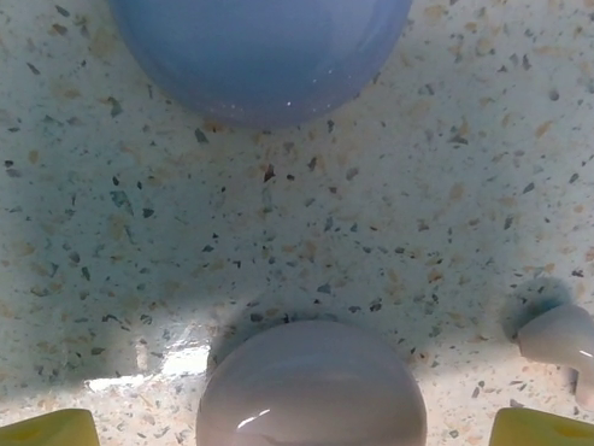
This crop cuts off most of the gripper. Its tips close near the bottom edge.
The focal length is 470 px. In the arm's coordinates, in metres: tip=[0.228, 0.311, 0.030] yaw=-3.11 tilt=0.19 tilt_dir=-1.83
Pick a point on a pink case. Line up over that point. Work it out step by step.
Pink case: at (311, 421)
Spot straight below the gripper: (292, 424)
Gap right in the picture: about 0.004 m
Gap up in the picture: about 0.001 m
Picture right, in the arm's axes = (cos(yaw), sin(yaw)) = (cos(-3.11), sin(-3.11)) = (-1.000, -0.032)
Picture up, in the arm's axes = (-sin(yaw), cos(yaw)) = (0.032, -1.000)
Move = gap right * picture right + gap up * picture up = 0.004 * (-1.000, -0.032) + 0.001 * (0.032, -1.000) = (-0.004, -0.001) m
Target = tip + move = (0.228, 0.311) + (-0.004, -0.001) = (0.224, 0.310) m
Length of the move = sqrt((-0.004)^2 + (-0.001)^2) = 0.004 m
Already lined up (within 0.02 m)? 0.004 < 0.02, so yes
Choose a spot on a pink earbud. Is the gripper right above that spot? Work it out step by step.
Pink earbud: at (564, 342)
Spot straight below the gripper: (292, 424)
Gap right in the picture: about 0.058 m
Gap up in the picture: about 0.013 m
Picture right, in the arm's axes = (cos(yaw), sin(yaw)) = (cos(-3.11), sin(-3.11)) = (-1.000, -0.032)
Picture up, in the arm's axes = (-sin(yaw), cos(yaw)) = (0.032, -1.000)
Move = gap right * picture right + gap up * picture up = 0.058 * (-1.000, -0.032) + 0.013 * (0.032, -1.000) = (-0.058, -0.015) m
Target = tip + move = (0.228, 0.311) + (-0.058, -0.015) = (0.170, 0.296) m
Length of the move = sqrt((-0.058)^2 + (-0.015)^2) = 0.060 m
Lined up (within 0.02 m)? 0.060 >= 0.02, so no
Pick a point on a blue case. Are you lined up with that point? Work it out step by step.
Blue case: at (260, 25)
Spot straight below the gripper: (292, 424)
Gap right in the picture: about -0.005 m
Gap up in the picture: about 0.073 m
Picture right, in the arm's axes = (cos(yaw), sin(yaw)) = (cos(-3.11), sin(-3.11)) = (-1.000, -0.032)
Picture up, in the arm's axes = (-sin(yaw), cos(yaw)) = (0.032, -1.000)
Move = gap right * picture right + gap up * picture up = -0.005 * (-1.000, -0.032) + 0.073 * (0.032, -1.000) = (0.007, -0.073) m
Target = tip + move = (0.228, 0.311) + (0.007, -0.073) = (0.235, 0.238) m
Length of the move = sqrt(0.007^2 + (-0.073)^2) = 0.073 m
Lined up (within 0.02 m)? 0.073 >= 0.02, so no
